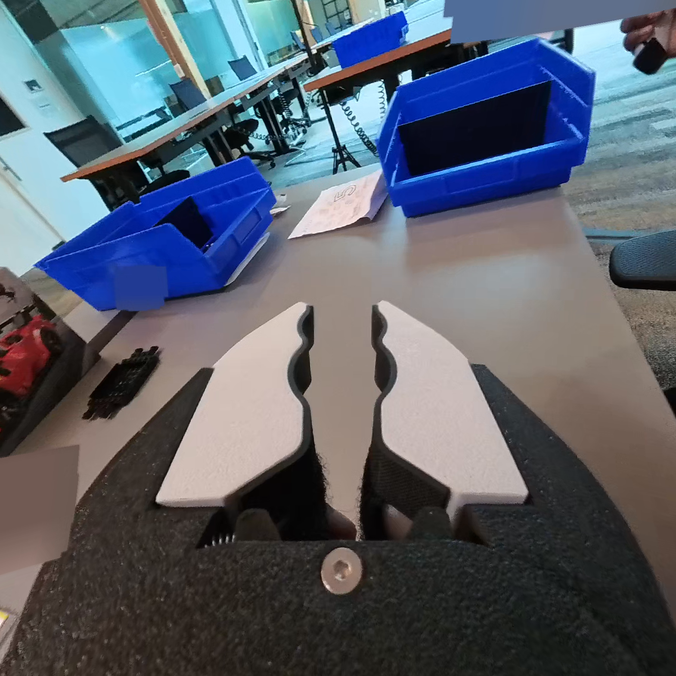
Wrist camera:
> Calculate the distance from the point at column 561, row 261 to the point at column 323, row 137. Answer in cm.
444.4 cm
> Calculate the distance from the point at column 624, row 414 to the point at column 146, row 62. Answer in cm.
674.2 cm
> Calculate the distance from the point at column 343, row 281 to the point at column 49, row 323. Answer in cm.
33.3 cm
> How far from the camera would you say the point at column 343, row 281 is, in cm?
39.1 cm
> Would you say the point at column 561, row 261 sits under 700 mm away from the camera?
yes
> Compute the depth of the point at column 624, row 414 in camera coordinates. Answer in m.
0.193 m
